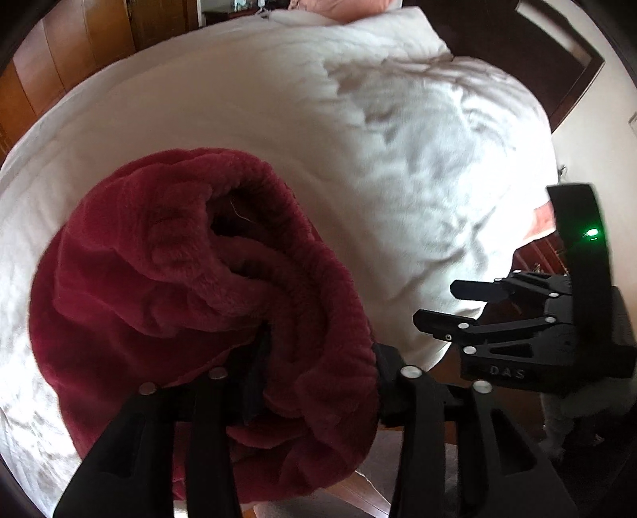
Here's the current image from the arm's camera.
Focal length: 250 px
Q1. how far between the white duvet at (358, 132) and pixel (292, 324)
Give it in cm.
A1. I'd say 31.9 cm.

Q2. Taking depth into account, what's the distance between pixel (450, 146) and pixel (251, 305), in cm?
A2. Looks like 37.5 cm.

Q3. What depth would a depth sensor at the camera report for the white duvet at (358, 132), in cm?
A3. That's 32.1 cm.

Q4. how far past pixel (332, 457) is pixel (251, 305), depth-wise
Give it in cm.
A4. Pixel (251, 305) is 2.9 cm farther back.

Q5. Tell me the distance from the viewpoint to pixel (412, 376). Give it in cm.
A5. It's roughly 7.2 cm from the lens.

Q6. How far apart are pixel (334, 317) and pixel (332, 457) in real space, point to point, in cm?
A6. Estimated: 5.5 cm.

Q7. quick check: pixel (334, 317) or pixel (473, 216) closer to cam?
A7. Should be pixel (334, 317).

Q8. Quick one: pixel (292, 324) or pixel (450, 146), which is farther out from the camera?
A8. It would be pixel (450, 146).

